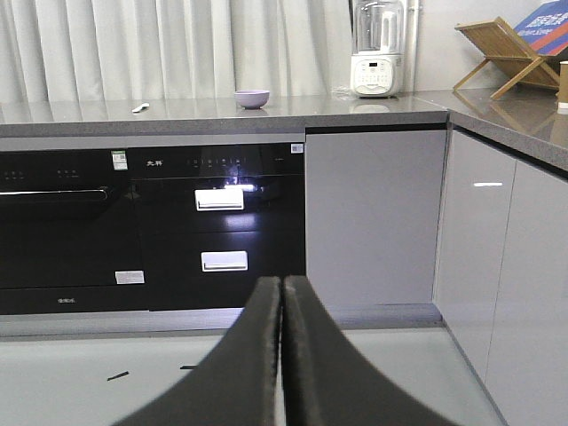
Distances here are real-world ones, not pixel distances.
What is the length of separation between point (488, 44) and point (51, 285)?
6.213 ft

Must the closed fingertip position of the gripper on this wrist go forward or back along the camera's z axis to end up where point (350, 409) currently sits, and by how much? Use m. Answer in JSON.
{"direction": "back", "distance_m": 0.059}

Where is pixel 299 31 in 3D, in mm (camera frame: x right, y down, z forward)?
(74, -729, 1912)

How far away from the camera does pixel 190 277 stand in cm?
160.2

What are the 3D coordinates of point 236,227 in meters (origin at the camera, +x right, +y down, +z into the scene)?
(-0.160, 0.098, 1.535)

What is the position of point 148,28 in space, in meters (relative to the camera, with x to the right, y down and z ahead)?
(-0.577, -0.738, 1.911)

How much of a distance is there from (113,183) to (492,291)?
1.19 meters

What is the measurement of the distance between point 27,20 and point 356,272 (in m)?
1.75

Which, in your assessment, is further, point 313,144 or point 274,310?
point 313,144

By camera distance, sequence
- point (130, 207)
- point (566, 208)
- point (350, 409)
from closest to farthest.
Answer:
point (350, 409)
point (566, 208)
point (130, 207)

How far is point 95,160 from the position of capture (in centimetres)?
144.9

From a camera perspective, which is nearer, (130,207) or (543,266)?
(543,266)

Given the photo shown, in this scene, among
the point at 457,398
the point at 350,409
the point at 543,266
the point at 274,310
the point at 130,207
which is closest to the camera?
the point at 350,409

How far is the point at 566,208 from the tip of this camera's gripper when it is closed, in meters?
0.89

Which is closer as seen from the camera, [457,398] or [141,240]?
[457,398]

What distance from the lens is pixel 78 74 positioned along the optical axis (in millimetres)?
1962

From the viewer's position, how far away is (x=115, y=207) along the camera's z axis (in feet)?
4.93

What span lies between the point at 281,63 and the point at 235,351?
199.3 centimetres

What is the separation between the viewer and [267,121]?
1.40 metres

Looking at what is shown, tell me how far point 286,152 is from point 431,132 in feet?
1.55

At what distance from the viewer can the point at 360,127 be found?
1.42 meters

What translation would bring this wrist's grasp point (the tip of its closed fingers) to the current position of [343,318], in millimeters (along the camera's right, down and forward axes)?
(232, 419, 1548)

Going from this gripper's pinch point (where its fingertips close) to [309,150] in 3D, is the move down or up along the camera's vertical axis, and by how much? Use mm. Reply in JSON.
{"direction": "up", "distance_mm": 191}

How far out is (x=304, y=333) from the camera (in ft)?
0.29

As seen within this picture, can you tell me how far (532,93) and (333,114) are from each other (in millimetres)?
829

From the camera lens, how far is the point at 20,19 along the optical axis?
191.9 centimetres

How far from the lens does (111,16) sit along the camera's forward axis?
1900 mm
